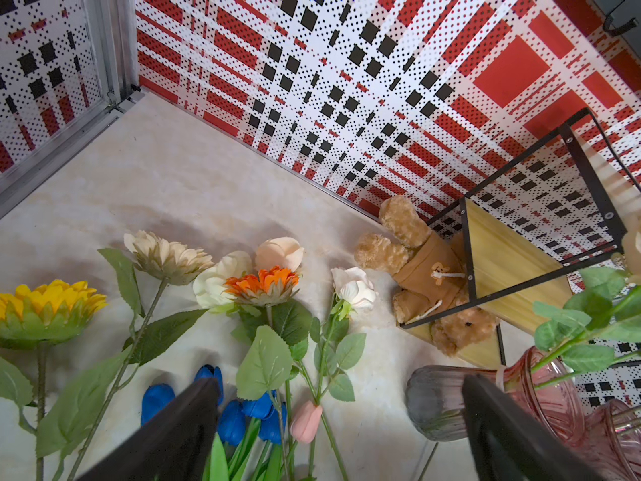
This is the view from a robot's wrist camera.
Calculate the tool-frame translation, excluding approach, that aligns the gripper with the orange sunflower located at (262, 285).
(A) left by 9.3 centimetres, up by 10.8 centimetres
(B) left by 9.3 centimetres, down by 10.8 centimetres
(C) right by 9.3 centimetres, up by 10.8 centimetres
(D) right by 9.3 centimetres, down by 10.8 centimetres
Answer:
(B) left by 9.3 centimetres, down by 10.8 centimetres
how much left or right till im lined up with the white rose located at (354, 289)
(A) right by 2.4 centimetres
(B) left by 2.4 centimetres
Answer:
(A) right by 2.4 centimetres
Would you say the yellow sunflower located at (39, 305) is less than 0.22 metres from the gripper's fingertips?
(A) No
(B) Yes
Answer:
(A) No
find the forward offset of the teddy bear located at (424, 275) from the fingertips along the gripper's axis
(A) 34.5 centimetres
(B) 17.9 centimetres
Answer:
(A) 34.5 centimetres
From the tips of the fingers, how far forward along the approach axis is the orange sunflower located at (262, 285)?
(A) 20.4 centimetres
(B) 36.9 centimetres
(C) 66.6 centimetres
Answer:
(A) 20.4 centimetres
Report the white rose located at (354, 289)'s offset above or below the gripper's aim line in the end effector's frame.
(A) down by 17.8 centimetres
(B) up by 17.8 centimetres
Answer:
(A) down by 17.8 centimetres
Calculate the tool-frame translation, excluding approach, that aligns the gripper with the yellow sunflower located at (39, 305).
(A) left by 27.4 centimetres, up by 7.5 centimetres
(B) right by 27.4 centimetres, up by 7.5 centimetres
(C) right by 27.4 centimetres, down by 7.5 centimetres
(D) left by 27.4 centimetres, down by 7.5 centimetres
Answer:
(D) left by 27.4 centimetres, down by 7.5 centimetres
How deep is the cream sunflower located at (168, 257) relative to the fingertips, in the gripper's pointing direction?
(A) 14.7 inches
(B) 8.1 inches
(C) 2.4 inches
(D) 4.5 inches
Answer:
(B) 8.1 inches
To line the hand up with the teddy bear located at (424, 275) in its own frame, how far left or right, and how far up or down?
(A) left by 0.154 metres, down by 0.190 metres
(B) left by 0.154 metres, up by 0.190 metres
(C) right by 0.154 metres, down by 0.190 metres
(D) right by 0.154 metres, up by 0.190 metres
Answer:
(C) right by 0.154 metres, down by 0.190 metres
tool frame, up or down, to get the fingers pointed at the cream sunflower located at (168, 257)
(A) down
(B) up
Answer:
(A) down
